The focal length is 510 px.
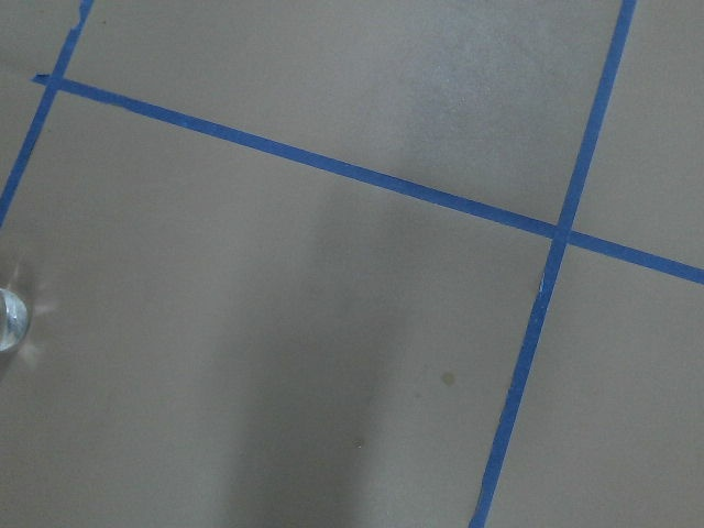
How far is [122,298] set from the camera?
1.225 feet

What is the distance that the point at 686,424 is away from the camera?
34.4 centimetres

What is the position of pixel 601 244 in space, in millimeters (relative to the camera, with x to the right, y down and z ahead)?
(176, -12, 360)

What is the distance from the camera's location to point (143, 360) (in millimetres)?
367

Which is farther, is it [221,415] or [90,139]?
[90,139]

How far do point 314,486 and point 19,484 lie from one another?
0.21 metres

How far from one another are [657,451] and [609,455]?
1.25 inches

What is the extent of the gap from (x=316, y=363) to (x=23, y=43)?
34.3 centimetres

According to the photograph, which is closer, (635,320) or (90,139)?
(635,320)

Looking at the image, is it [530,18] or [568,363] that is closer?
[568,363]

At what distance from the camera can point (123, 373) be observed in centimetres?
36.7

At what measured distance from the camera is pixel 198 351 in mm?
366

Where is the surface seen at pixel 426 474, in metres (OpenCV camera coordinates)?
(0.050, 0.146, 0.349)

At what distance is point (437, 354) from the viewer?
14.07 inches

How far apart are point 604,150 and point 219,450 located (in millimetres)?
349

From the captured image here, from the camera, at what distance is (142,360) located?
36.7 centimetres

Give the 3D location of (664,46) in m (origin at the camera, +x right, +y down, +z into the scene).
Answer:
(0.231, -0.160, 0.375)

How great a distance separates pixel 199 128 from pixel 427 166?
0.571 feet

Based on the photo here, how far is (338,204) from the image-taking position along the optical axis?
0.37m

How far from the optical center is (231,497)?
353 mm

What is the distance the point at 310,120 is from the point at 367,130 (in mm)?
44
